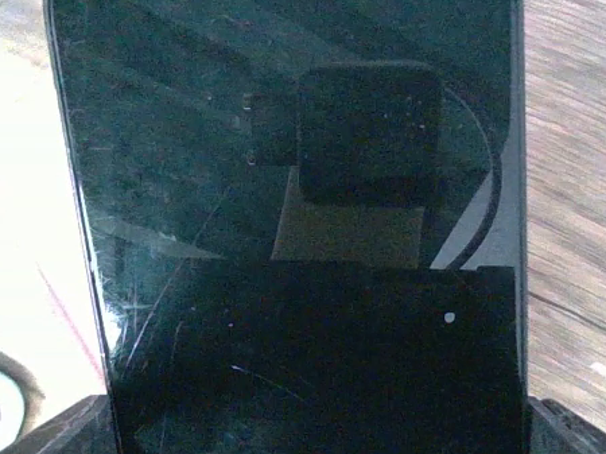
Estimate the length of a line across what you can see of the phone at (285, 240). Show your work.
Physical span ≈ 6.9 cm
Endpoints: (85, 243), (524, 238)
Span in pixels = √((524 − 85)² + (243 − 238)²) = 439 px
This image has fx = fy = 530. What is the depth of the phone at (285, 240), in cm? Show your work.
Depth = focal length × physical span ÷ span in pixels = 530 × 6.9 ÷ 439 = 8.3 cm
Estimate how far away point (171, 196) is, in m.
0.081
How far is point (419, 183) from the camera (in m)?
0.079
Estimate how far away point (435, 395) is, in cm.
8.4
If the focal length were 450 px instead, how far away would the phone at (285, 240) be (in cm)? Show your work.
Depth = focal length × physical span ÷ span in pixels = 450 × 6.9 ÷ 439 = 7.1 cm
